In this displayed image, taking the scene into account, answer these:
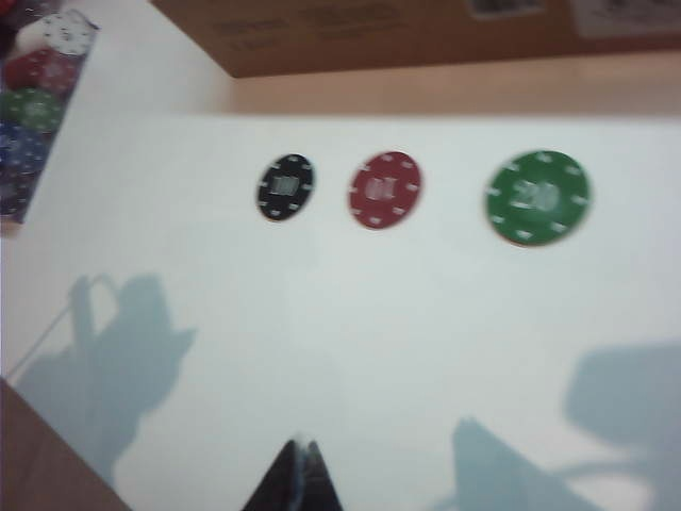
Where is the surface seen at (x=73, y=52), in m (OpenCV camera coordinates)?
(-0.254, -0.188, 0.452)

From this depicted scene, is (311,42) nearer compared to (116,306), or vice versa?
(311,42)

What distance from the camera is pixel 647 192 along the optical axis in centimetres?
16.9

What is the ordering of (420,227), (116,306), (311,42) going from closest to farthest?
(420,227)
(311,42)
(116,306)

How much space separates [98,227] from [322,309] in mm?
217

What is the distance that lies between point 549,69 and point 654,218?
0.08 metres

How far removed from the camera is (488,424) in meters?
0.17

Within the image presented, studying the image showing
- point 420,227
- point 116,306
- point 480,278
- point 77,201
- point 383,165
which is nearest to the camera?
point 480,278

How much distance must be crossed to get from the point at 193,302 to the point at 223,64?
153 mm

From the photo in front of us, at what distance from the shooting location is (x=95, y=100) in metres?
0.42

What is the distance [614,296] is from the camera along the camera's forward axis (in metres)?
0.16

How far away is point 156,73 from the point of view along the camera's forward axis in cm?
38.1

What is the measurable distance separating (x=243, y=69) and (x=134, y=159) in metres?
0.11

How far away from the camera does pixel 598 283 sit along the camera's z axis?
0.551ft

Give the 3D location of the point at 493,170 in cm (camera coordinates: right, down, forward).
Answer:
(6.1, -3.5, 20.3)

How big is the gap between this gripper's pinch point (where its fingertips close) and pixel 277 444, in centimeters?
13.0

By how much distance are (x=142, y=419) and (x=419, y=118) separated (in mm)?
215

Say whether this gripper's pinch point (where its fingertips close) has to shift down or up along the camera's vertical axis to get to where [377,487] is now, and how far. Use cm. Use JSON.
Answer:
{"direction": "down", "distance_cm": 5.1}

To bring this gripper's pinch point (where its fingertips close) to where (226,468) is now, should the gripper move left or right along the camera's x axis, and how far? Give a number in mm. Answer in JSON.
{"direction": "left", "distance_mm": 47}

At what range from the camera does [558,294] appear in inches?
6.84

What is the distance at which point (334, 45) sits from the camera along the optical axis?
0.25 meters

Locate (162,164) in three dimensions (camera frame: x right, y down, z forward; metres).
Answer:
(-0.128, -0.062, 0.336)

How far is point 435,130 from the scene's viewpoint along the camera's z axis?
224 millimetres

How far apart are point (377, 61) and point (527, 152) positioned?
0.322ft

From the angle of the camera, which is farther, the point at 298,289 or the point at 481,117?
the point at 298,289

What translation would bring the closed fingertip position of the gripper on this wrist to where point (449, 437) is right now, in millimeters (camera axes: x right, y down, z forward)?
(46, 30, 81)

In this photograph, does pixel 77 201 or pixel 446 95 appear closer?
pixel 446 95
